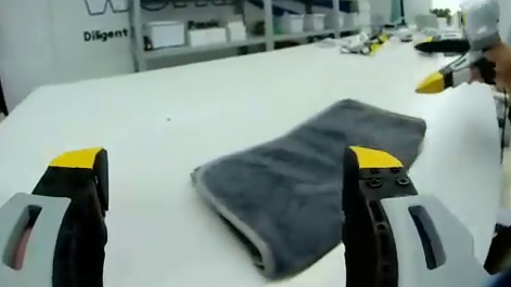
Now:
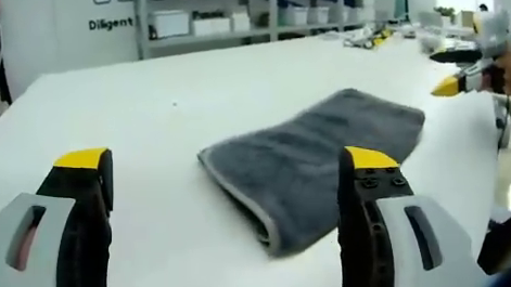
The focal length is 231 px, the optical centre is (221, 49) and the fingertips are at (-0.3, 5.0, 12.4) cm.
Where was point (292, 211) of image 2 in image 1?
[287, 234]
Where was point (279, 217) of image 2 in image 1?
[273, 241]
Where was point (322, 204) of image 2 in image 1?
[319, 225]
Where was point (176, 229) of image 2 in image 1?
[169, 251]
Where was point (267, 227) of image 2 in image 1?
[261, 252]
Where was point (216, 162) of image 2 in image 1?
[209, 182]
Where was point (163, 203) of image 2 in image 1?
[156, 223]
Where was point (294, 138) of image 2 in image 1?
[290, 155]
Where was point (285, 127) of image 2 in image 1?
[281, 142]
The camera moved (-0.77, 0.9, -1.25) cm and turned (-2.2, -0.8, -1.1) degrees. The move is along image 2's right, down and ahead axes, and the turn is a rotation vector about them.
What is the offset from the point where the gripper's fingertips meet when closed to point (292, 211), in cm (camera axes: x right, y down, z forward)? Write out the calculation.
In image 1: (287, 234)
Lens distortion: too large to triangulate
Depth by eye ≈ 16.8 cm
Right of the camera ≈ 6.5 cm
Down from the camera ≈ 15.0 cm
From the fingertips = (right, down, depth) - fingertips = (6.5, 15.0, 16.8) - (-0.3, 5.0, 12.4) = (6.8, 10.0, 4.4) cm
Would closing now pinch that exact spot? no
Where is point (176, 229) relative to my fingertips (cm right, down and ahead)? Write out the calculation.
In image 1: (169, 251)
Lens distortion: too large to triangulate
Depth by eye ≈ 17.1 cm
Right of the camera ≈ -4.4 cm
Down from the camera ≈ 17.5 cm
From the fingertips = (right, down, depth) - fingertips = (-4.4, 17.5, 17.1) - (-0.3, 5.0, 12.4) = (-4.1, 12.5, 4.7) cm
Would closing now pinch that exact spot? no
